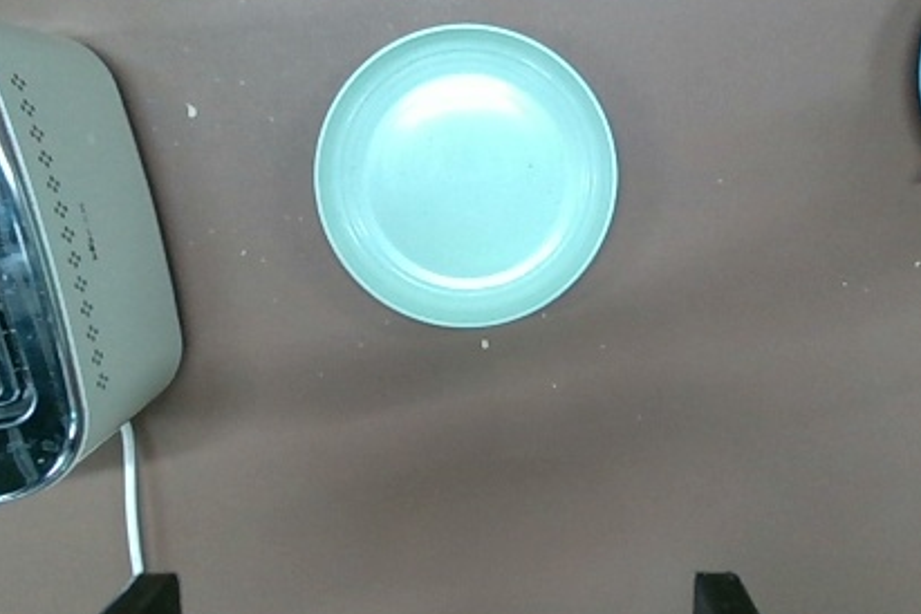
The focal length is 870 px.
> Give your best guess for how wide the blue plate @ column 467, row 164 is.
A: 57.6 inches
B: 15.2 inches
C: 7.8 inches
D: 29.6 inches
C: 7.8 inches
